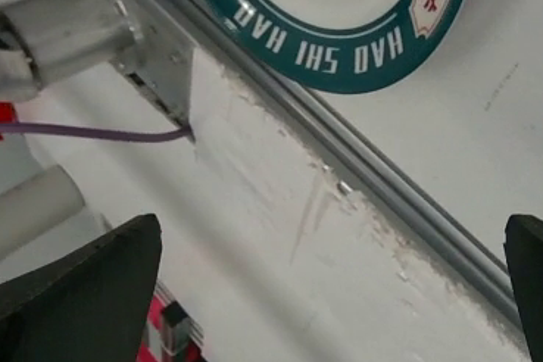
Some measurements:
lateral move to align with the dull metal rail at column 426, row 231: right by 52 millimetres
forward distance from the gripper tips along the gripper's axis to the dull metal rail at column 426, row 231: 93 millimetres
